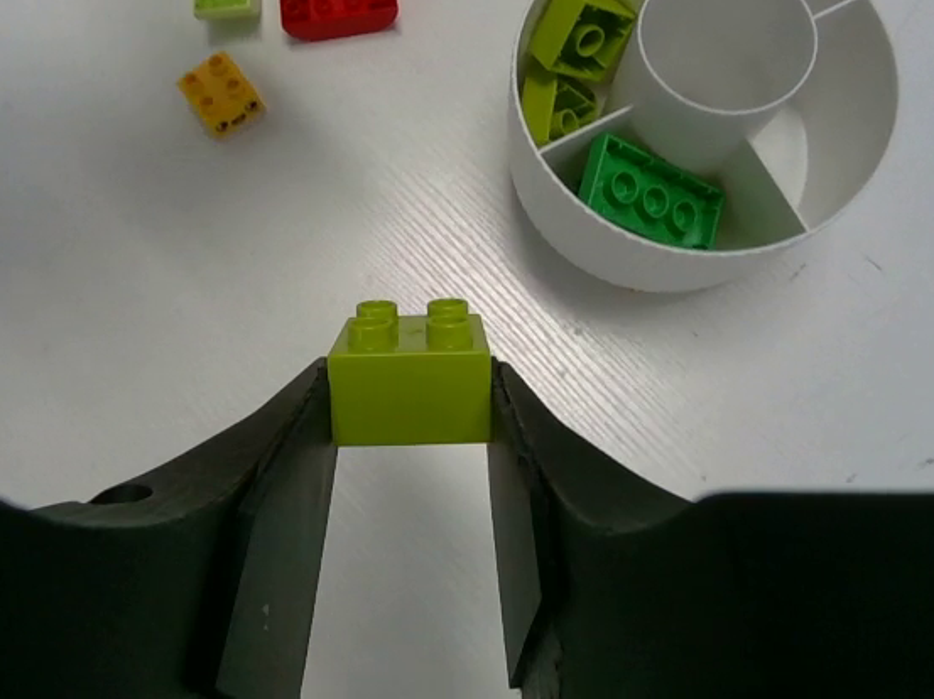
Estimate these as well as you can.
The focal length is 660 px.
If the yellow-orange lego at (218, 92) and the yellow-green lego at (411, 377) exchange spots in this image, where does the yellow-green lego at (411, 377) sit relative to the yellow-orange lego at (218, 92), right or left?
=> left
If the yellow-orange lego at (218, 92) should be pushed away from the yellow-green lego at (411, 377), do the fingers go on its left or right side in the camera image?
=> right
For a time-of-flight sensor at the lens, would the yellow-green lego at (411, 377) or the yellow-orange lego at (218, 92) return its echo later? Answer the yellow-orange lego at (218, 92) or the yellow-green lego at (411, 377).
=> the yellow-orange lego
